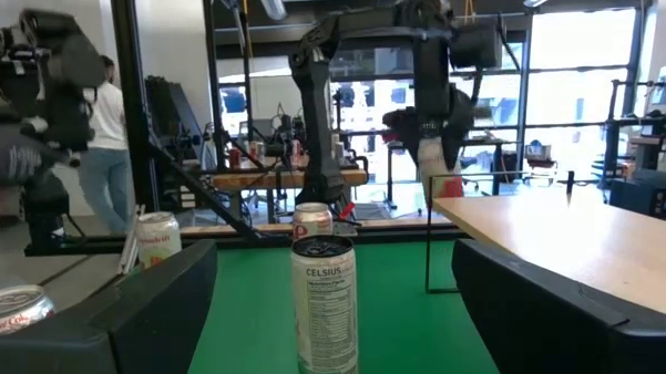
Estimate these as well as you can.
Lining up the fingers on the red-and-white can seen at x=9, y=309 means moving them 26.9 cm to the left and 14.2 cm down.
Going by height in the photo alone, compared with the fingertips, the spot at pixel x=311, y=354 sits lower.
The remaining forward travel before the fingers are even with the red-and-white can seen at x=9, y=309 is 15.8 cm.
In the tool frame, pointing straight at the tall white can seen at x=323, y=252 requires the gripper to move down.
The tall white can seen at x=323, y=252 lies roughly 16.9 cm from the fingertips.
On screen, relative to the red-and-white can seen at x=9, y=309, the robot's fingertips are higher.
